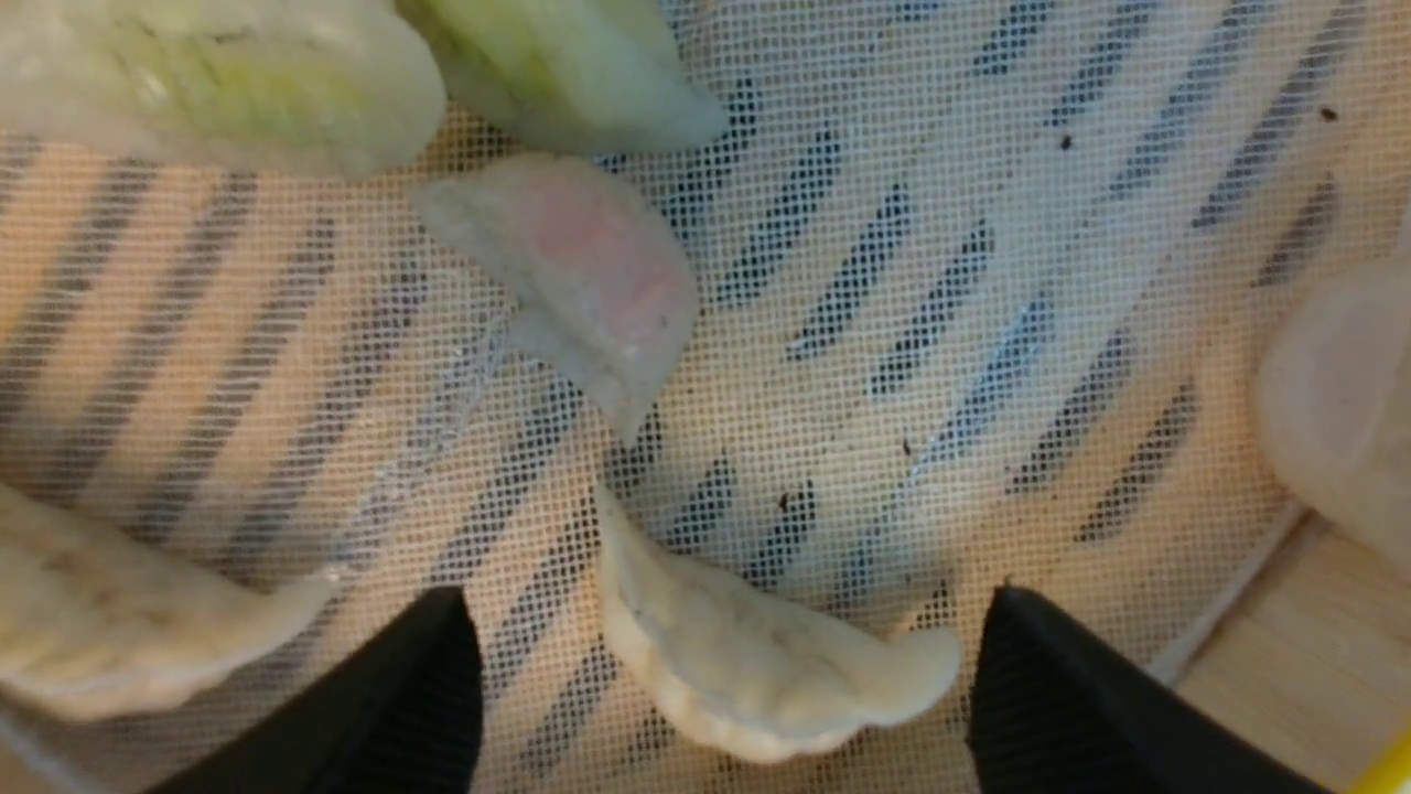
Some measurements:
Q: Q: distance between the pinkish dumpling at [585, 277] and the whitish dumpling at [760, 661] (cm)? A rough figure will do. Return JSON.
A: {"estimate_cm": 6}
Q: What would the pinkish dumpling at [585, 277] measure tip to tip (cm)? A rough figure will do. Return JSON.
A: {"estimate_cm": 4}
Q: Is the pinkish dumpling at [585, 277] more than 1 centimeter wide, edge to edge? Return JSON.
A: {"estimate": true}
